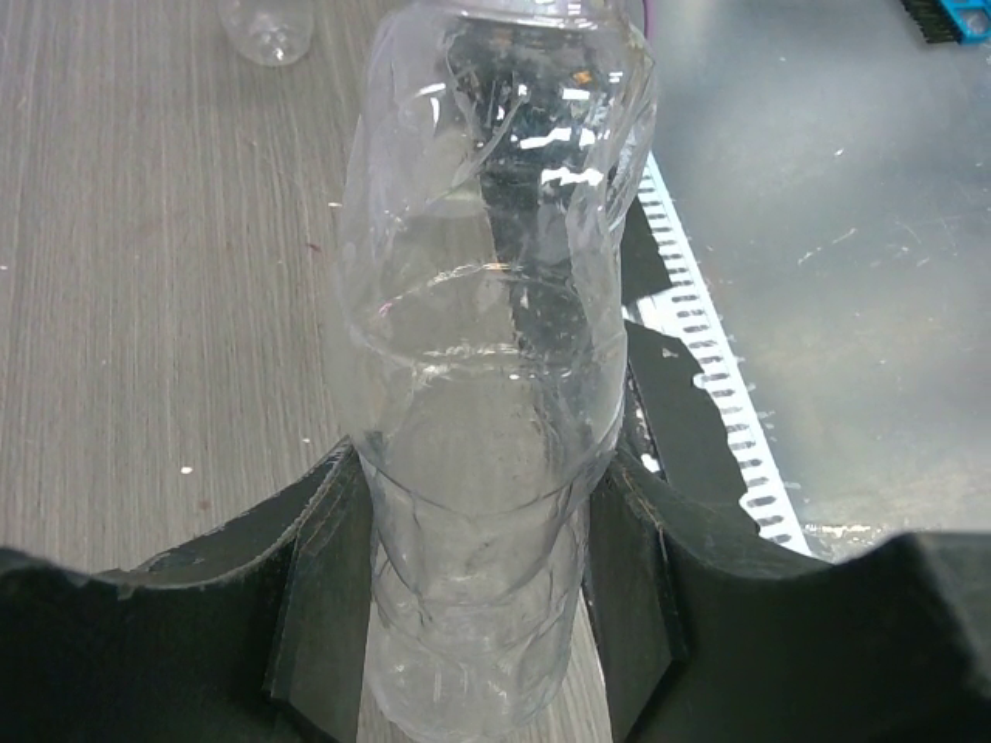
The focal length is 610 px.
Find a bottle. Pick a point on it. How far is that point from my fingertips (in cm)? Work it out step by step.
Where the fingertips would meet: at (483, 449), depth ≈ 14.9 cm
Bottle: at (270, 31), depth ≈ 43.9 cm
Ahead = object depth − fingertip depth = 43.9 − 14.9 = 29.0 cm
Right of the fingertips ≈ -16.2 cm
Down from the fingertips ≈ -26.9 cm
Straight-line distance = √(ahead² + right² + down²) = √(29.0² + (-16.2)² + (-26.9)²) = 42.7 cm
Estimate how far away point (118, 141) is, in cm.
39.5
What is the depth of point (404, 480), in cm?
11.3
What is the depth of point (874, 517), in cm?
33.7
